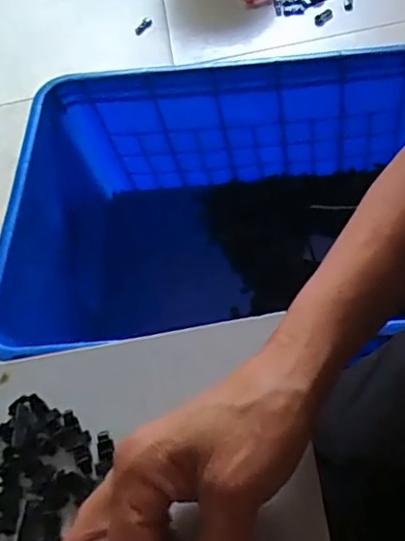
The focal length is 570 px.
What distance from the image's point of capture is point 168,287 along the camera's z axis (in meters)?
0.960

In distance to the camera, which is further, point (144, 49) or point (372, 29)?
point (144, 49)

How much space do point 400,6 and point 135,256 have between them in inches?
32.99

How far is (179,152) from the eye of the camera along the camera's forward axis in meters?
0.966

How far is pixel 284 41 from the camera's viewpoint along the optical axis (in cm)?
122.1

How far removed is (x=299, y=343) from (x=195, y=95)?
0.638 m

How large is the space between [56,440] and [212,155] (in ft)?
2.274

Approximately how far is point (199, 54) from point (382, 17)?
0.428 m

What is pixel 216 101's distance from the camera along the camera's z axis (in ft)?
2.754

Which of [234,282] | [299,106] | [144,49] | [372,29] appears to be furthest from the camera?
[144,49]

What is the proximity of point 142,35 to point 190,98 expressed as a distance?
1.860 feet

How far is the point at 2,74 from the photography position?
4.357ft

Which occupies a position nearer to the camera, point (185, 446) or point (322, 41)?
point (185, 446)

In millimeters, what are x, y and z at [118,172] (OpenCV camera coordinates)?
(-148, -176, 1020)

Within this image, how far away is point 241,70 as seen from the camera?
790mm

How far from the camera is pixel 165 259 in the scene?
978 mm

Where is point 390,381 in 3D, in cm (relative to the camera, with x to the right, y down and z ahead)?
(13.3, 7.7, 40.8)

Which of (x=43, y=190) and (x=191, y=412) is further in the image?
(x=43, y=190)

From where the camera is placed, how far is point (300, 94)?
32.02 inches

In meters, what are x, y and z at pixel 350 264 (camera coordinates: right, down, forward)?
(0.080, -0.003, 0.305)

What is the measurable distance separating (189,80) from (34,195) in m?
0.284

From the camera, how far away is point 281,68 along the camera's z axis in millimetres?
783

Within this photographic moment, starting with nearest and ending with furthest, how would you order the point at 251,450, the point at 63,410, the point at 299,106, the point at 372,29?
1. the point at 251,450
2. the point at 63,410
3. the point at 299,106
4. the point at 372,29
